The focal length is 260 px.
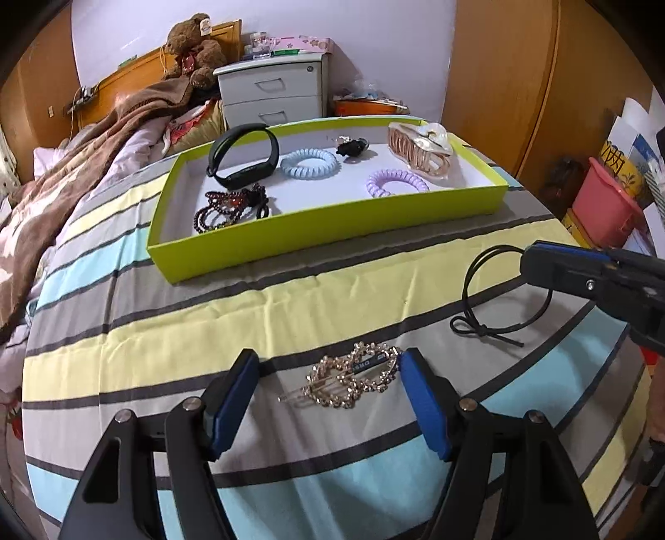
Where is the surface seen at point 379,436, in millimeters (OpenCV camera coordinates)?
(23, 68, 100)

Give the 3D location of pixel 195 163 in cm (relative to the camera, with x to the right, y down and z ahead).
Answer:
(-13.8, -12.7, 21.6)

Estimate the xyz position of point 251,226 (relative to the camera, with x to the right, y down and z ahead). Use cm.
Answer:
(-4.2, -3.3, 13.2)

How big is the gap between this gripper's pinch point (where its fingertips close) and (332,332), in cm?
1.1

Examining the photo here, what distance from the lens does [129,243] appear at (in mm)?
174

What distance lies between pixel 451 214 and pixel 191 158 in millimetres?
250

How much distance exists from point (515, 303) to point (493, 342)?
0.039 meters

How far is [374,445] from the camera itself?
0.097 m

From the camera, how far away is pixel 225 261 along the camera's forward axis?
0.148 m

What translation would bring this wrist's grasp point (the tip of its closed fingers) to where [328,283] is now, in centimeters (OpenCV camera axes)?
(0.0, -3.6, 1.8)

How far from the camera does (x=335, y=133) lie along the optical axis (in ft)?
0.799

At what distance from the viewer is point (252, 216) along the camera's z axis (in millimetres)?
180

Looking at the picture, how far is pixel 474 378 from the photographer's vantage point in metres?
0.113

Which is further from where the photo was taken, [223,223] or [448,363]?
[223,223]

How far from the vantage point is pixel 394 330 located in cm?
13.1

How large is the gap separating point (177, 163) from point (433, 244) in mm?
236

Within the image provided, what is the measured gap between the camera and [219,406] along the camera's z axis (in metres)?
0.073

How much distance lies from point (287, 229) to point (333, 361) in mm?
77

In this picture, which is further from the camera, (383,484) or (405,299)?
(405,299)

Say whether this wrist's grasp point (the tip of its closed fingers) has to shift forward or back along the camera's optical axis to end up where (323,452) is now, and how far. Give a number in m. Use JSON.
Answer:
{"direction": "back", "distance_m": 0.035}

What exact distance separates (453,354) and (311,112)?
96.8cm

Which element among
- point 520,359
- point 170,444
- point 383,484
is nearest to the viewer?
point 170,444

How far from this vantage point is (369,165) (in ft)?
0.745

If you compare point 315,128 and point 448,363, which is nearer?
point 448,363

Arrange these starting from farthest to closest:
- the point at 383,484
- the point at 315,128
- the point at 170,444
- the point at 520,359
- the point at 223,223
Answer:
the point at 315,128, the point at 223,223, the point at 520,359, the point at 383,484, the point at 170,444

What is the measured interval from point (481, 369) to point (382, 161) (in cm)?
20.9

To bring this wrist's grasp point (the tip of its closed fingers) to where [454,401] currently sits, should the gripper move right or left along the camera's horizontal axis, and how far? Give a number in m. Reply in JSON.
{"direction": "right", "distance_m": 0.044}
